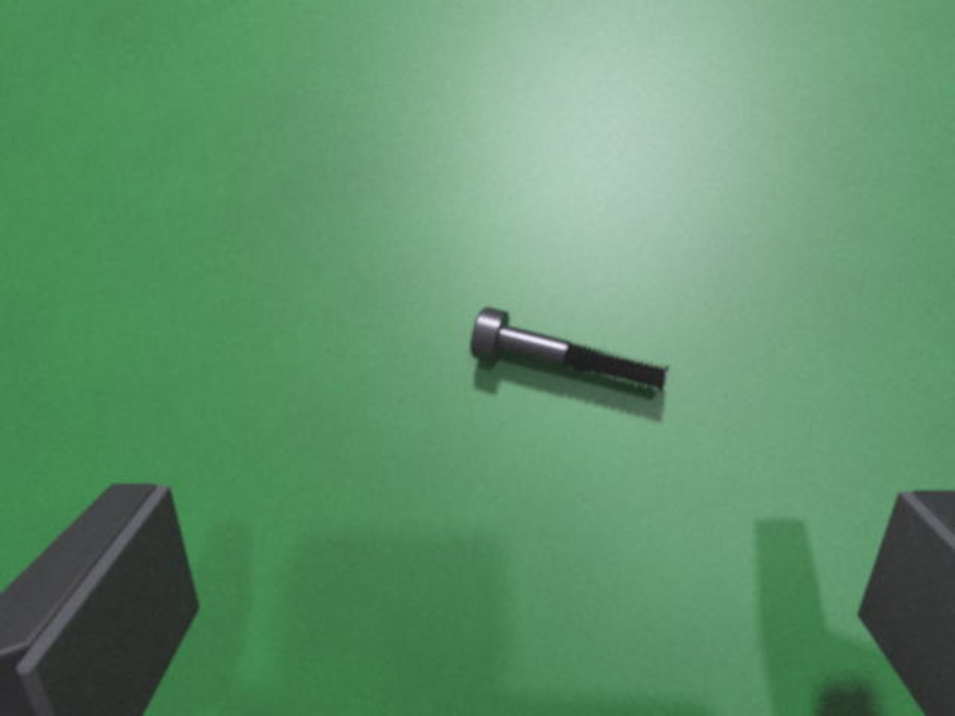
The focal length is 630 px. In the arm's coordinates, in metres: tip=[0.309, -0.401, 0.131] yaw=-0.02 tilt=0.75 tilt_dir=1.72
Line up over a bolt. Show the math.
Bolt: at (555, 351)
Where the gripper would land if lowered straight down: (545, 554)
Error right in the image ≈ 0.004 m
Error up in the image ≈ 0.039 m
Image right, in the arm's axes = (cos(yaw), sin(yaw)) = (cos(-0.02), sin(-0.02)) = (1.000, -0.020)
Image up, in the arm's axes = (-sin(yaw), cos(yaw)) = (0.020, 1.000)
Move = error right × image right + error up × image up = 0.004 × (1.000, -0.020) + 0.039 × (0.020, 1.000) = (0.005, 0.039) m
Target = tip + move = (0.309, -0.401) + (0.005, 0.039) = (0.314, -0.362) m
Distance to move = √(0.005² + 0.039²) = 0.039 m
Lined up before moving (within 0.02 m)? 0.039 ≥ 0.02, so no
